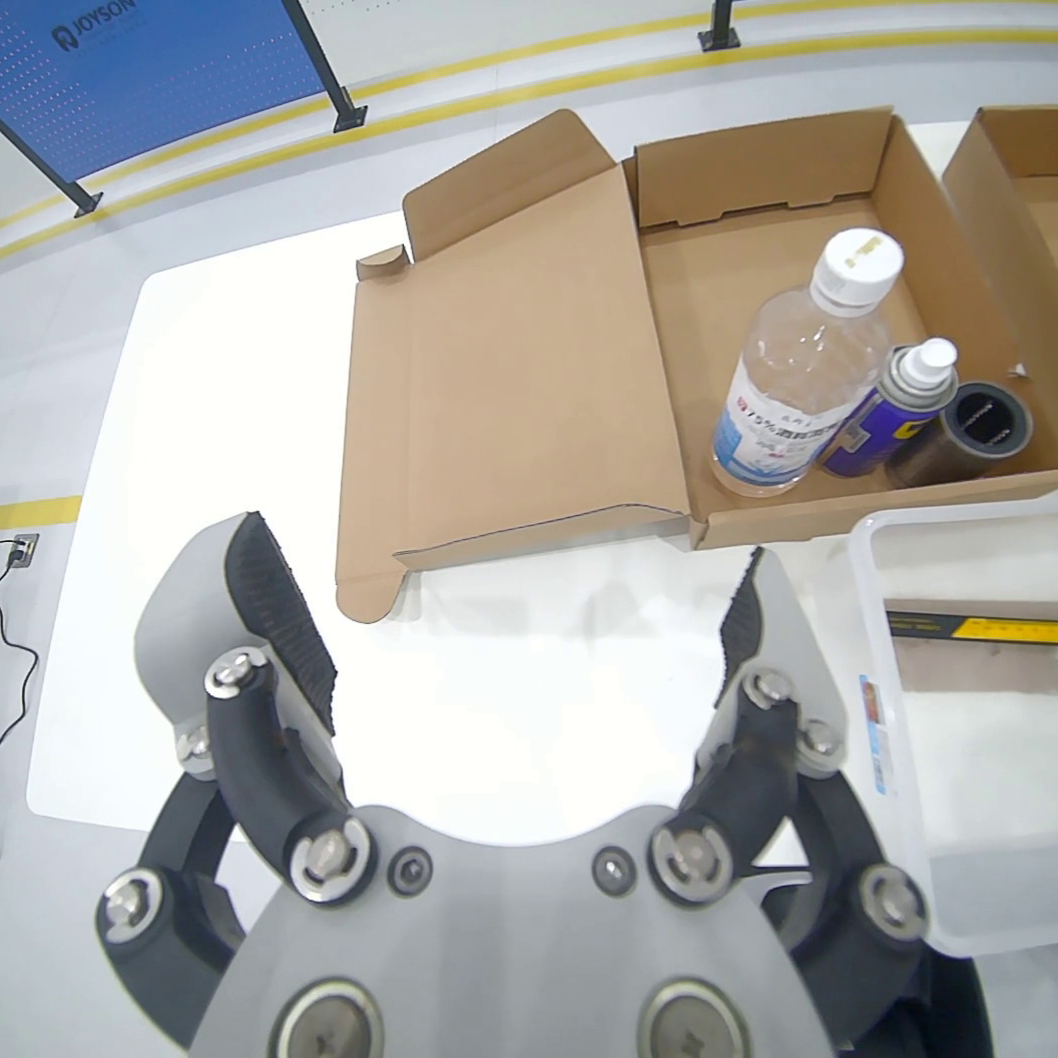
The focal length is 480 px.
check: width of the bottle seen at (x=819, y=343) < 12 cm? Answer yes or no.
yes
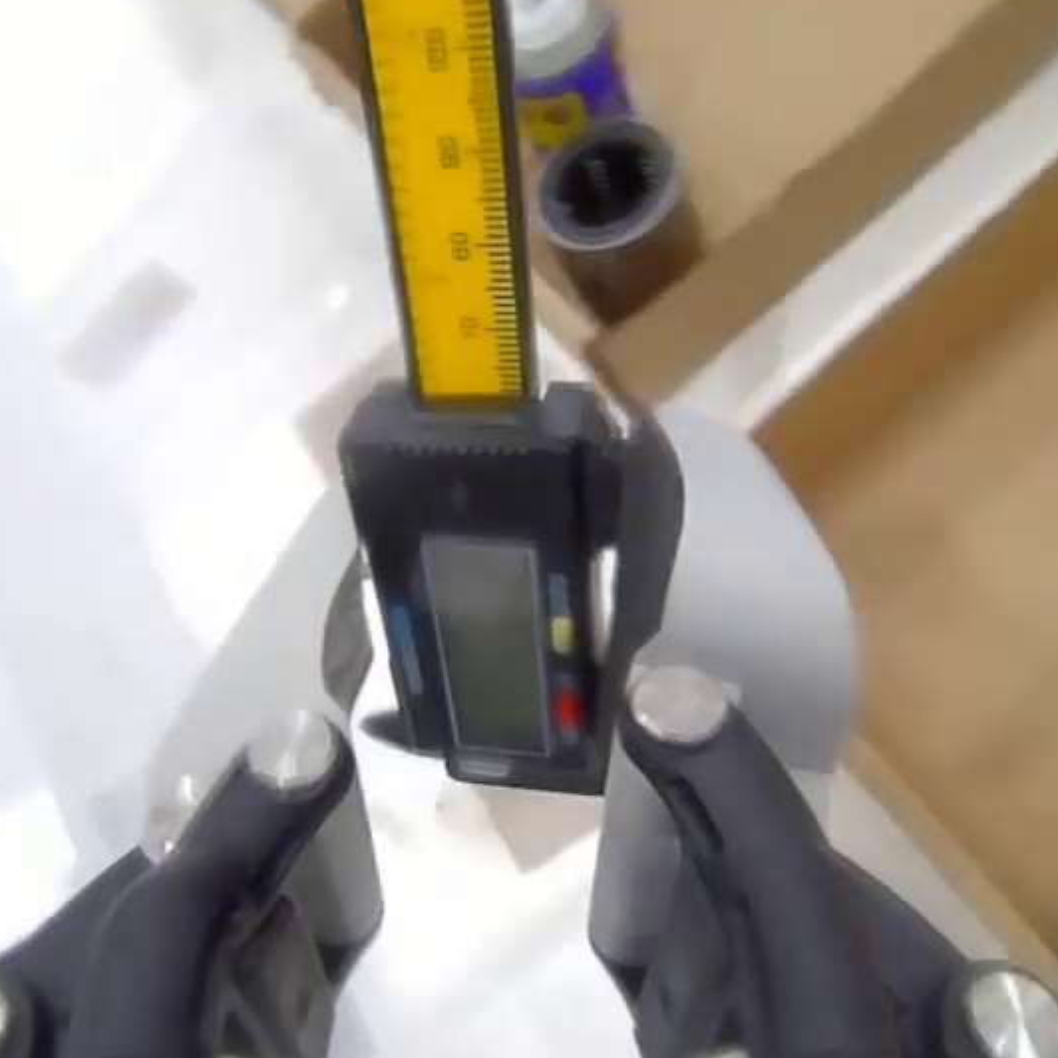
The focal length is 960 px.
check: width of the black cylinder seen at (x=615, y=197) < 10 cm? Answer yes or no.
yes
